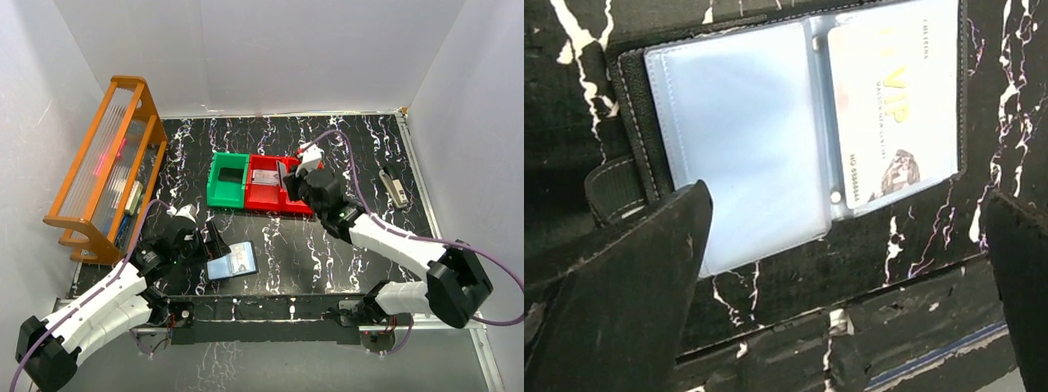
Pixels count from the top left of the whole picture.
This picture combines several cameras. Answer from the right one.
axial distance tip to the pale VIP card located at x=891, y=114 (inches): 2.6
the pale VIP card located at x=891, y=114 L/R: right
